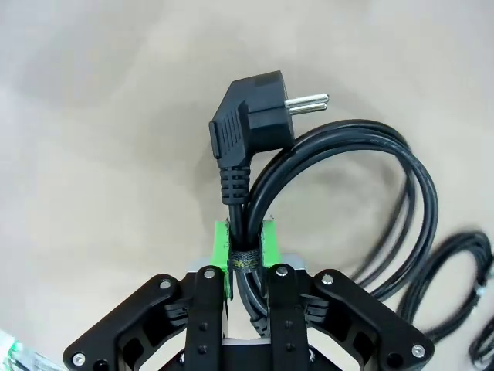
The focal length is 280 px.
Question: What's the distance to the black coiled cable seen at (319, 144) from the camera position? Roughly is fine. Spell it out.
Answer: one hundred forty-one millimetres

